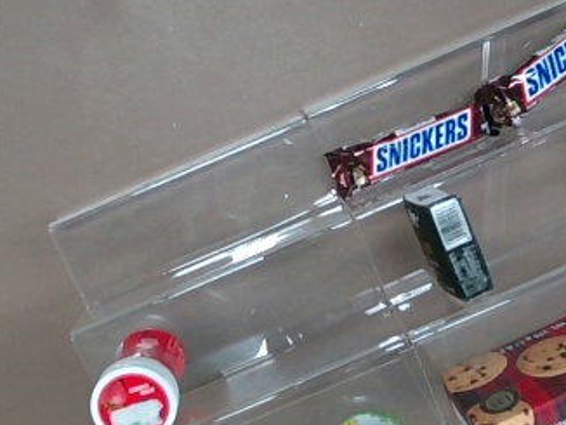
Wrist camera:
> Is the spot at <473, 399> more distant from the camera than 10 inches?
Yes
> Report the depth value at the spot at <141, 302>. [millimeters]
I'd estimate 569 millimeters.
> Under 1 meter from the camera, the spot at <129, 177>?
Yes
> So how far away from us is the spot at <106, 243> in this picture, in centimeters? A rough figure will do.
That's 58 centimeters.
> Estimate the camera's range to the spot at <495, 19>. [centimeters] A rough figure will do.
It's about 58 centimeters away.
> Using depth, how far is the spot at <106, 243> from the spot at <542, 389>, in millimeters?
Close to 358 millimeters.
